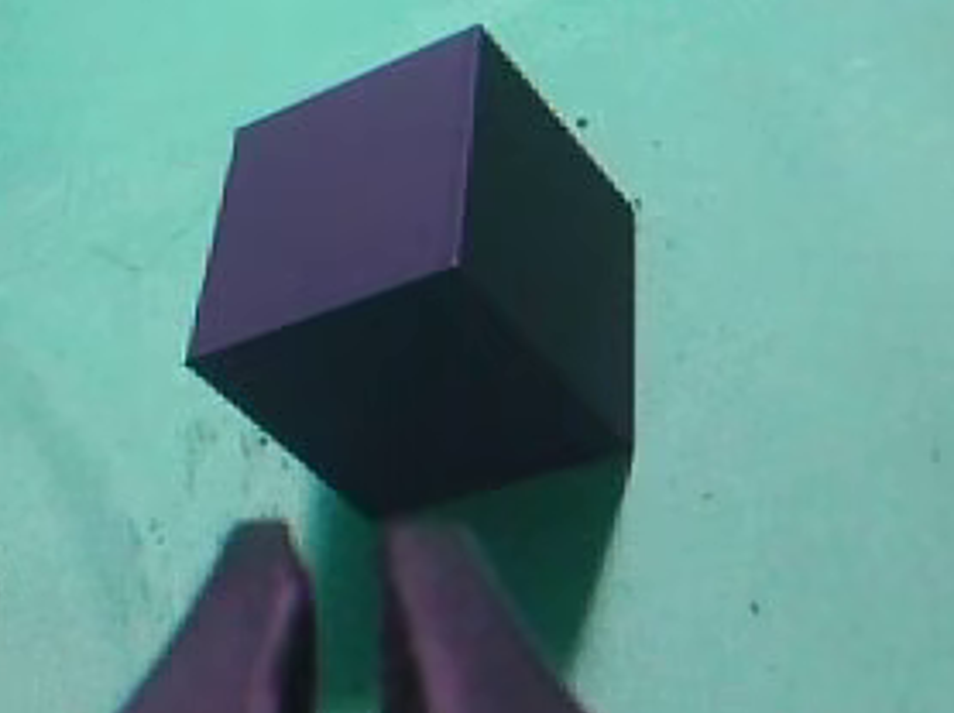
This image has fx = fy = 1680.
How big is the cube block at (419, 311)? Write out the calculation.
Physical size: about 7.4 cm
Edges: (324, 94), (495, 484)
Size in the image = sqrt((495 - 324)^2 + (484 - 94)^2) = 426 px
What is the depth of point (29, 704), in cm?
33.0
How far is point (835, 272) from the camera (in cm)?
27.6
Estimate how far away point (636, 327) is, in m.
0.29
